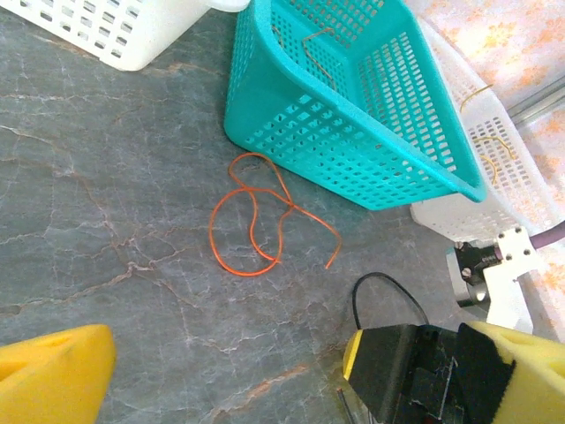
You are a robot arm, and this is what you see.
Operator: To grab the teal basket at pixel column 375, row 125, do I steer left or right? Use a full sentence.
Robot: Compared with the jaws, the teal basket at pixel column 375, row 125 is off to the right.
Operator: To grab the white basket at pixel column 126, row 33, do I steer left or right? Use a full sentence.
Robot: Compared with the jaws, the white basket at pixel column 126, row 33 is off to the left.
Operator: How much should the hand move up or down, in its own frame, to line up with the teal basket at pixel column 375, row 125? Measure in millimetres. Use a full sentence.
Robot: The TCP, moving up or down in the gripper's own frame to center on the teal basket at pixel column 375, row 125, needs to go 24 mm up.
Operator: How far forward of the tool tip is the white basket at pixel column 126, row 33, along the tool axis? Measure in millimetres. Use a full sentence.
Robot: Ignoring sideways offset, the white basket at pixel column 126, row 33 is ahead of the fingertips along the gripper's pointing direction by 172 mm.
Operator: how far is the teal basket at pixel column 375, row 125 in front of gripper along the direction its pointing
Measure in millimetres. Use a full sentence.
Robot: Moving straight along its axis, the tool tip reaches the level of the teal basket at pixel column 375, row 125 after 163 mm.
